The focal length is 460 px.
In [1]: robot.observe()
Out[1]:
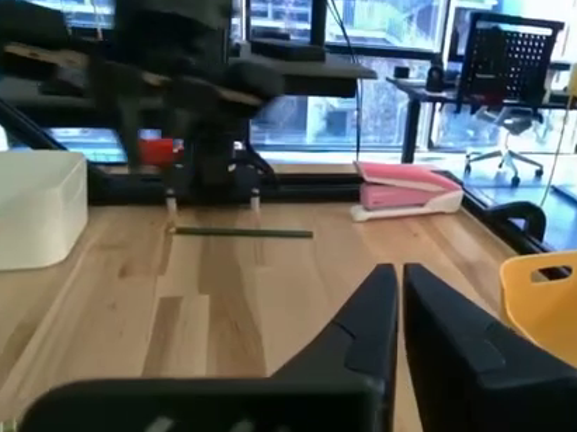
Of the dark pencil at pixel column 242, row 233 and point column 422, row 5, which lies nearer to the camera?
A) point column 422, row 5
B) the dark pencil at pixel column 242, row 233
B
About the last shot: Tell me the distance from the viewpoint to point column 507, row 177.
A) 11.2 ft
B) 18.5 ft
A
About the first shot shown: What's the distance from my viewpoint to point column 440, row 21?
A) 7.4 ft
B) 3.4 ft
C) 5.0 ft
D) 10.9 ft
D
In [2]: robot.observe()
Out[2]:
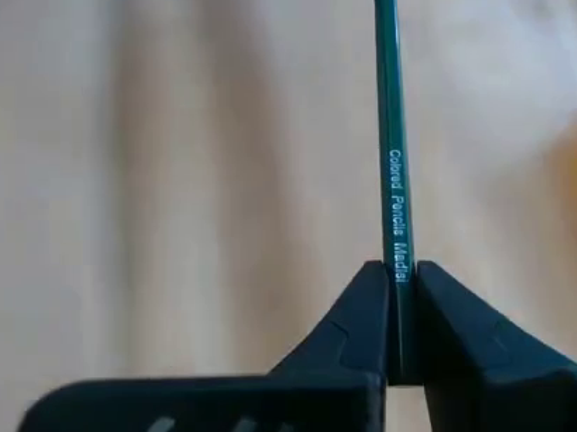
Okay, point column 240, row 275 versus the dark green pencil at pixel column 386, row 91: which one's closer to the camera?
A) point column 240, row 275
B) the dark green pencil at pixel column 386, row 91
B
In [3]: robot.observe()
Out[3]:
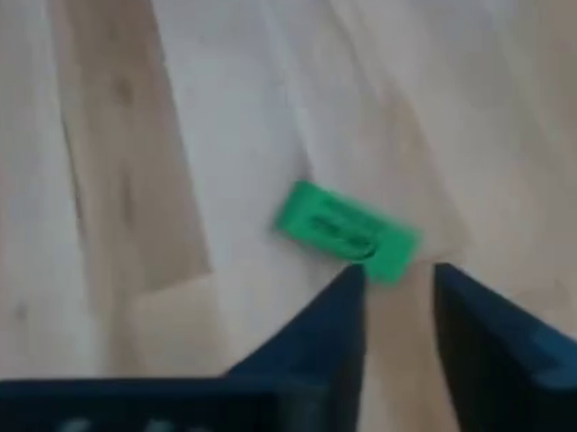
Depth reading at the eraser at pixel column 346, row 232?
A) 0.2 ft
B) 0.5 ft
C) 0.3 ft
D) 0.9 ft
B
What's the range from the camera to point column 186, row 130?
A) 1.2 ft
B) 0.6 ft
B
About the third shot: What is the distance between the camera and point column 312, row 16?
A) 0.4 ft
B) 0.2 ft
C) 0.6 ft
C
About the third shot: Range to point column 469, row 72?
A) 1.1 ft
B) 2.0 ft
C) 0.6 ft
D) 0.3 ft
C
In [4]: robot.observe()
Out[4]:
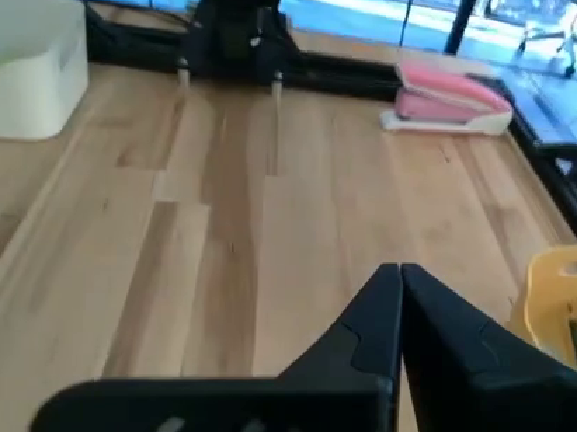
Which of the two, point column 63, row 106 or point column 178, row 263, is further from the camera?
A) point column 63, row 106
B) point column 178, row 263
A
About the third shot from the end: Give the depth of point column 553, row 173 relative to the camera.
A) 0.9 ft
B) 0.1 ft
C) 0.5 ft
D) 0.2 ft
A
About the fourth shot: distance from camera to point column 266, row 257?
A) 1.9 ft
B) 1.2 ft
B
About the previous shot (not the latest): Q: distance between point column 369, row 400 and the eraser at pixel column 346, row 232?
0.2 ft
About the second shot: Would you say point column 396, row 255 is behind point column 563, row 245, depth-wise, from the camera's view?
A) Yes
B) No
B
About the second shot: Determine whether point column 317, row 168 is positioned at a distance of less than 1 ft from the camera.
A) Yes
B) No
A
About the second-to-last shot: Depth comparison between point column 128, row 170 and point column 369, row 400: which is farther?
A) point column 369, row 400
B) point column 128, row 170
B
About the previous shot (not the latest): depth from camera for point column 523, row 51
0.6 ft
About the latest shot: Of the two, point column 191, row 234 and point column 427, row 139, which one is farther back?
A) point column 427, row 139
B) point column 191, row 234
A
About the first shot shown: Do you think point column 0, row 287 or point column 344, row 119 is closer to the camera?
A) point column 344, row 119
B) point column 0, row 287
B
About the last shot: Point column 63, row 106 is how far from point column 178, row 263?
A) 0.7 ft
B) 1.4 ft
A
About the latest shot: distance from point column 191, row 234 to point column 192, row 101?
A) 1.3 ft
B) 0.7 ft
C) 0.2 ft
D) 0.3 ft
B
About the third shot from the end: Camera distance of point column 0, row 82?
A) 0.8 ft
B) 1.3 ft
A
